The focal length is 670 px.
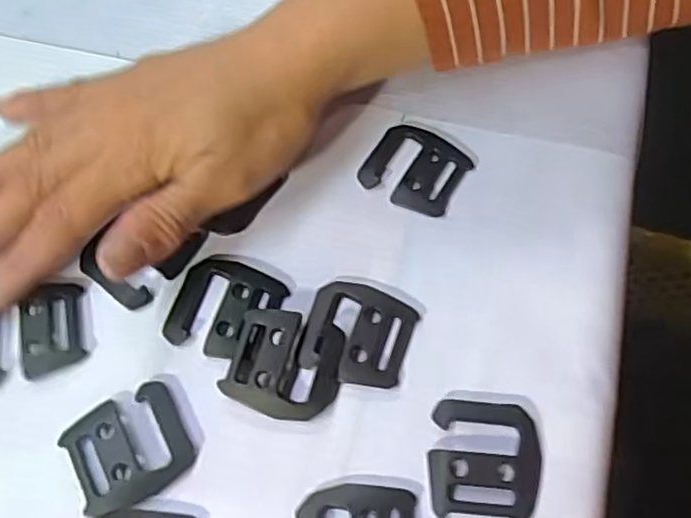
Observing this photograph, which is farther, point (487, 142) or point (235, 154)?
point (487, 142)

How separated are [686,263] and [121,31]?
1.029 ft

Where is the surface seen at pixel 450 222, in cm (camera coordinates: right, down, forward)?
(4.2, -1.5, 26.5)

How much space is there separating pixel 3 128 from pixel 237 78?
11.8 centimetres

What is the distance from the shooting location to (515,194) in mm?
270

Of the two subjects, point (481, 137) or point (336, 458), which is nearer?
point (336, 458)

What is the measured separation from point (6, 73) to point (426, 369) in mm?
228

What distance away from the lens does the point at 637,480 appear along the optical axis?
0.39m

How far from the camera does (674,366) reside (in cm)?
41.2

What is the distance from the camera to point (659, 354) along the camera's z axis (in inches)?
16.40

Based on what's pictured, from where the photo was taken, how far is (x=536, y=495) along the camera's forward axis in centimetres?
21.9

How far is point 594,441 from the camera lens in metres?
0.23

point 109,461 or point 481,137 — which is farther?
point 481,137

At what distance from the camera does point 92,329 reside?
0.26 metres

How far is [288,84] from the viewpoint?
0.25 m

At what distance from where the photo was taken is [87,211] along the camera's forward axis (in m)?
0.25

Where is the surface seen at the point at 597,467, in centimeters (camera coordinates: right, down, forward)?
(8.5, 7.1, 22.3)

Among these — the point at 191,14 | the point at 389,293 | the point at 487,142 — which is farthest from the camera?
the point at 191,14

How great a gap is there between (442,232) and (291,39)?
9.2cm

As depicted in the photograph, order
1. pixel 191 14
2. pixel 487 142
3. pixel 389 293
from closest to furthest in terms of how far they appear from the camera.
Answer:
pixel 389 293 → pixel 487 142 → pixel 191 14

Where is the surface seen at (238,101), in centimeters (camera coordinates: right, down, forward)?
(-3.8, -5.6, 24.2)

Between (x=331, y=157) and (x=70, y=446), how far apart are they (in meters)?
0.15

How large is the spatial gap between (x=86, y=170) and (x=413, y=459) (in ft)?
0.51
